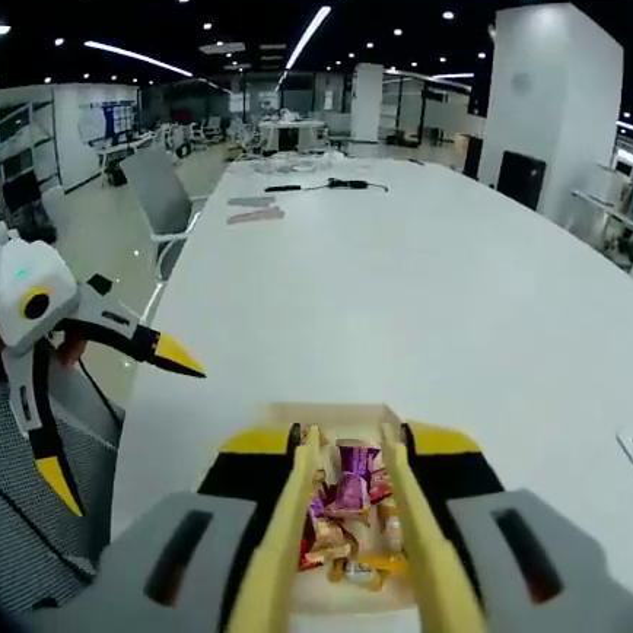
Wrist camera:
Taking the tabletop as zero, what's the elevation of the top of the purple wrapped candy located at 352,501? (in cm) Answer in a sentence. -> Its top is 3.1 cm up.
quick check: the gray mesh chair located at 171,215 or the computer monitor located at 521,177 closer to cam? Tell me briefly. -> The gray mesh chair, it seems.
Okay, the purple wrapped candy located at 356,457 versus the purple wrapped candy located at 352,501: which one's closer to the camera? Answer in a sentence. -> The purple wrapped candy located at 352,501 is nearer.
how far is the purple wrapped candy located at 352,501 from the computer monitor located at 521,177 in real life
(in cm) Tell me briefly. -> About 279.3 cm, straight-line.
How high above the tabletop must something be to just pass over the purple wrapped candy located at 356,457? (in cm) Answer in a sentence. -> Its top is 3.2 cm up.
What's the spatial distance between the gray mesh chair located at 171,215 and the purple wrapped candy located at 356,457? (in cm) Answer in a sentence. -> The distance is about 136.7 cm.
